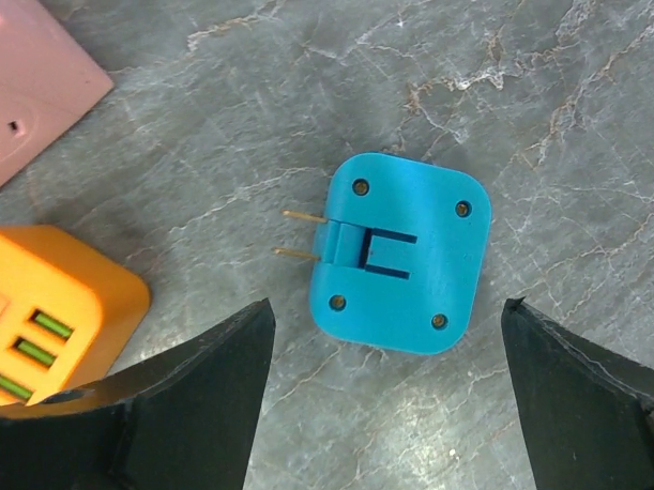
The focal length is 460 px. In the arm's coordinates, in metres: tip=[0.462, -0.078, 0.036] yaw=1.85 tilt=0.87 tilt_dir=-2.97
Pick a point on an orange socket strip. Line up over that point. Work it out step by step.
Orange socket strip: at (43, 305)
Spot straight below the gripper: (384, 306)
Error right in the image ≈ -0.100 m
Error up in the image ≈ 0.004 m
Image right, in the arm's axes = (cos(yaw), sin(yaw)) = (cos(1.85), sin(1.85)) = (-0.276, 0.961)
Image up, in the arm's axes = (-sin(yaw), cos(yaw)) = (-0.961, -0.276)
Move = error right * image right + error up * image up = -0.100 * (-0.276, 0.961) + 0.004 * (-0.961, -0.276) = (0.024, -0.097) m
Goal = tip + move = (0.462, -0.078) + (0.024, -0.097) = (0.486, -0.175) m
Distance to move = sqrt(0.024^2 + (-0.097)^2) = 0.100 m
Lined up before moving (within 0.02 m)? 0.100 >= 0.02, so no
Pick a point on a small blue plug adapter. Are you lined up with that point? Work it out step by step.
Small blue plug adapter: at (399, 245)
Spot straight below the gripper: (384, 306)
Error right in the image ≈ 0.005 m
Error up in the image ≈ 0.020 m
Image right, in the arm's axes = (cos(yaw), sin(yaw)) = (cos(1.85), sin(1.85)) = (-0.276, 0.961)
Image up, in the arm's axes = (-sin(yaw), cos(yaw)) = (-0.961, -0.276)
Move = error right * image right + error up * image up = 0.005 * (-0.276, 0.961) + 0.020 * (-0.961, -0.276) = (-0.021, -0.001) m
Goal = tip + move = (0.462, -0.078) + (-0.021, -0.001) = (0.441, -0.079) m
Distance to move = sqrt((-0.021)^2 + (-0.001)^2) = 0.021 m
Lined up (within 0.02 m)? 0.021 >= 0.02, so no
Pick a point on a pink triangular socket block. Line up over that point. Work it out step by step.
Pink triangular socket block: at (25, 82)
Spot straight below the gripper: (384, 306)
Error right in the image ≈ -0.100 m
Error up in the image ≈ 0.065 m
Image right, in the arm's axes = (cos(yaw), sin(yaw)) = (cos(1.85), sin(1.85)) = (-0.276, 0.961)
Image up, in the arm's axes = (-sin(yaw), cos(yaw)) = (-0.961, -0.276)
Move = error right * image right + error up * image up = -0.100 * (-0.276, 0.961) + 0.065 * (-0.961, -0.276) = (-0.035, -0.114) m
Goal = tip + move = (0.462, -0.078) + (-0.035, -0.114) = (0.427, -0.192) m
Distance to move = sqrt((-0.035)^2 + (-0.114)^2) = 0.119 m
Lined up before moving (within 0.02 m)? 0.119 >= 0.02, so no
